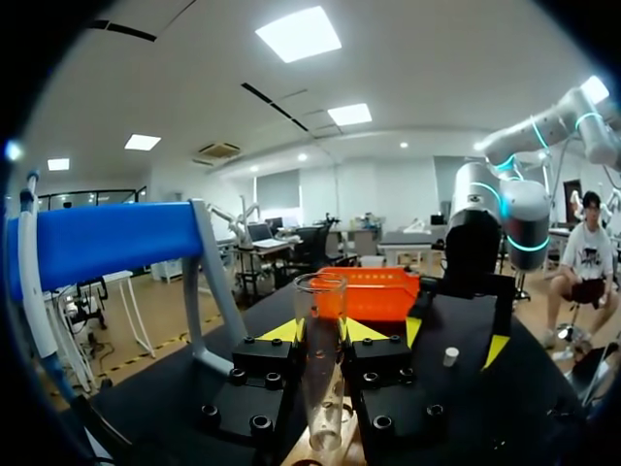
the depth at the spot at pixel (282, 72) in m?

1.60 m

If I drew a straight line from the spot at pixel (374, 255) to the spot at pixel (307, 293), how long would it be in m?

3.85 m

For the spot at pixel (325, 172) and the spot at pixel (374, 255), which is farther from the camera?

the spot at pixel (325, 172)

how far the spot at pixel (282, 72) from the spot at pixel (388, 96)
Use m.

1.43 m

Is the spot at pixel (307, 293) more than 0.2 m from where the picture was taken? (yes/no)

no

The spot at pixel (297, 408) further away than the spot at pixel (245, 103)? (yes/no)

no

How far into the scene is the spot at pixel (388, 96), counting from the camera in m?

2.14 m

Please compute the straight-line distance between the spot at pixel (325, 172) and the spot at pixel (245, 103). Use m.

3.30 m

